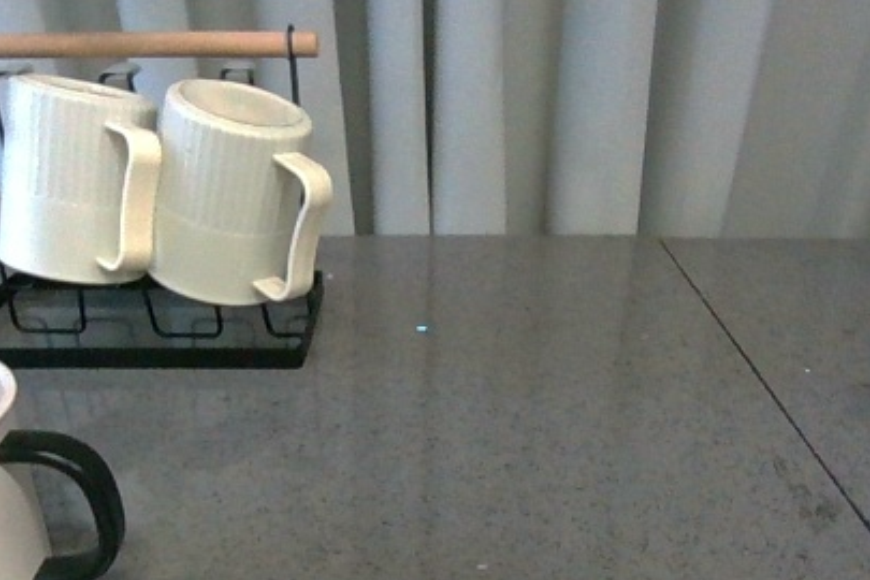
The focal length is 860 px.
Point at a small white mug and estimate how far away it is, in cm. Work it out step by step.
Location: (82, 151)
Edges: (72, 281), (86, 82)
Apparent size = √((86 − 72)² + (281 − 82)²) = 199 px
Actual size ≈ 10.3 cm
Depth = focal length × actual size / apparent size = 860 × 10.3 / 199 = 44.5 cm
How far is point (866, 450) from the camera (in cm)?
42.5
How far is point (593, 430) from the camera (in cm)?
44.5
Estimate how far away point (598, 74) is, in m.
0.67
